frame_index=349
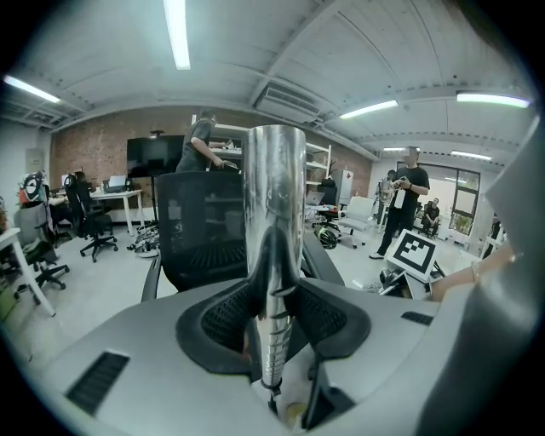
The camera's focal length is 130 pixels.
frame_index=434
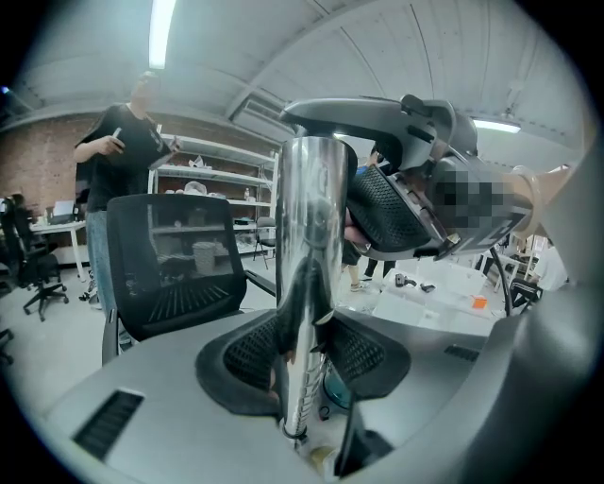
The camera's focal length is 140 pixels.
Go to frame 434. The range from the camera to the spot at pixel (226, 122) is 227 cm.
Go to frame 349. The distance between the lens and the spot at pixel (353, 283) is 131 cm.
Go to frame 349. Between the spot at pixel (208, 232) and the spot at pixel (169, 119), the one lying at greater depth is the spot at pixel (169, 119).
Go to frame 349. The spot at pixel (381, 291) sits 104 cm from the camera.
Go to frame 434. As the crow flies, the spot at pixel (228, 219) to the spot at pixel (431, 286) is 169 cm.
